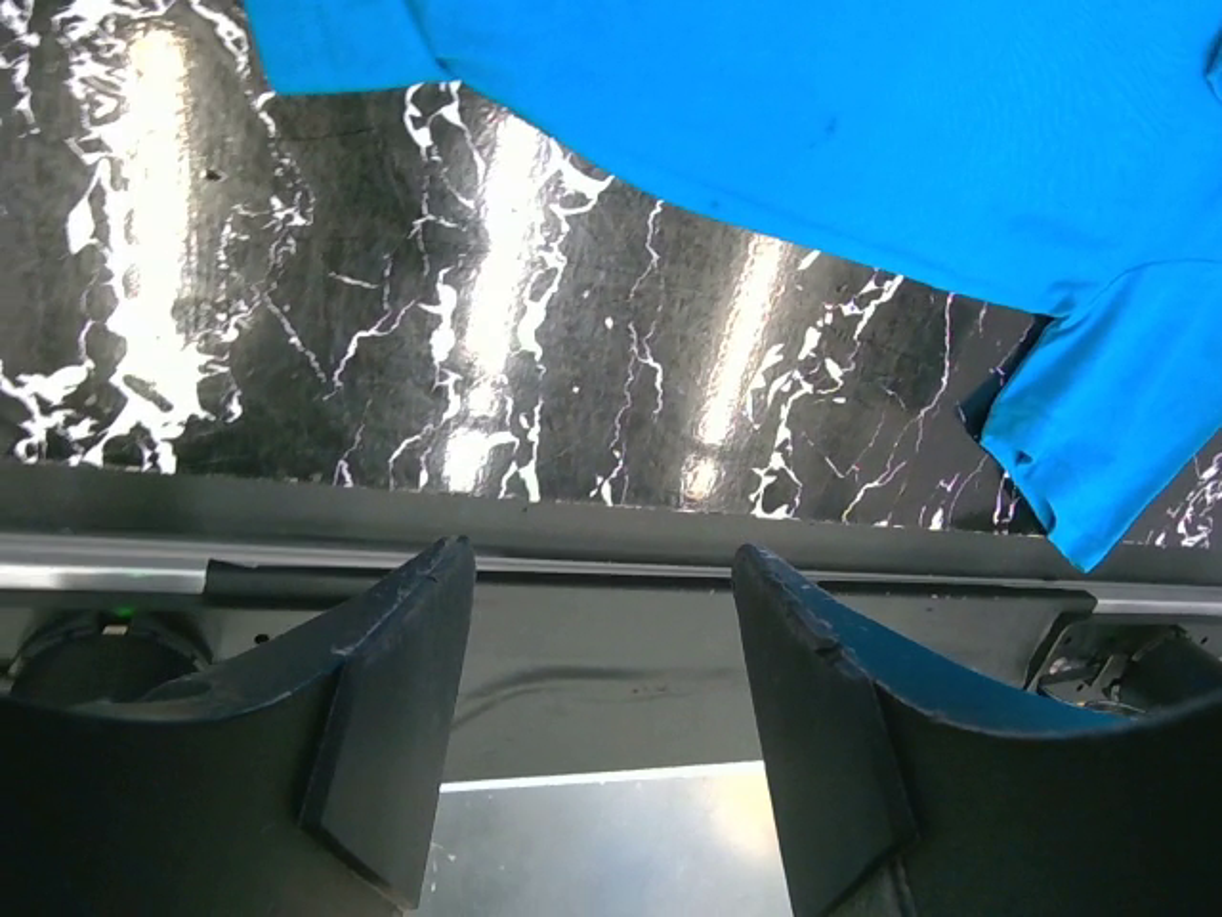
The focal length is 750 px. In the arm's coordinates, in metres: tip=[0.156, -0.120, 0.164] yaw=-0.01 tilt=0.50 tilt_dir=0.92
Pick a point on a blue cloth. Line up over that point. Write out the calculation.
Blue cloth: at (1003, 151)
Spot straight below the gripper: (479, 337)
Gap right in the image ~ 0.221 m
Gap up in the image ~ 0.063 m
Image right, in the arm's axes = (cos(yaw), sin(yaw)) = (cos(-0.01), sin(-0.01)) = (1.000, -0.010)
Image up, in the arm's axes = (-sin(yaw), cos(yaw)) = (0.010, 1.000)
Move = gap right * image right + gap up * image up = 0.221 * (1.000, -0.010) + 0.063 * (0.010, 1.000) = (0.222, 0.061) m
Target = tip + move = (0.156, -0.120) + (0.222, 0.061) = (0.378, -0.059) m
Distance to move = sqrt(0.222**2 + 0.061**2) = 0.230 m
Lined up to begin with (within 0.02 m)? 0.230 >= 0.02, so no
